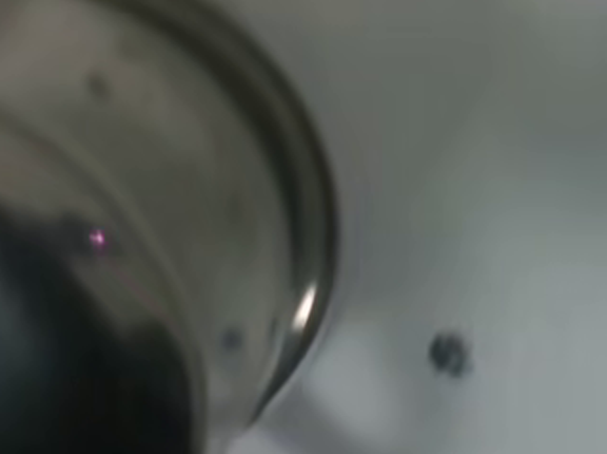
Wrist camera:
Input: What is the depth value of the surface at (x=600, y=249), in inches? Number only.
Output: 8.2
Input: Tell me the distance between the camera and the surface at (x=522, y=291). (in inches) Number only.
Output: 8.3
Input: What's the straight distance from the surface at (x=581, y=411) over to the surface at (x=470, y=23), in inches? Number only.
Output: 3.0
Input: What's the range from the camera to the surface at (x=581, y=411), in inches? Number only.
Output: 8.6
